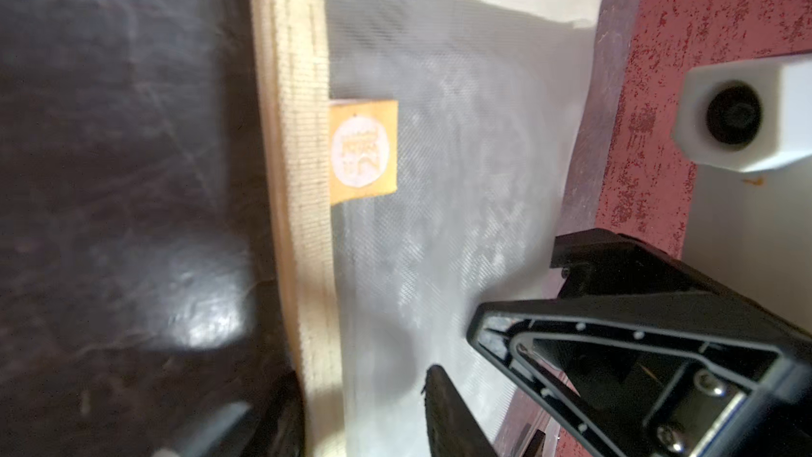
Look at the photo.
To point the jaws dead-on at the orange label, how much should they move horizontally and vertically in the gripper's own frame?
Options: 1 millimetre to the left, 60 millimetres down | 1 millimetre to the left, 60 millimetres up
1 millimetre to the left, 60 millimetres up
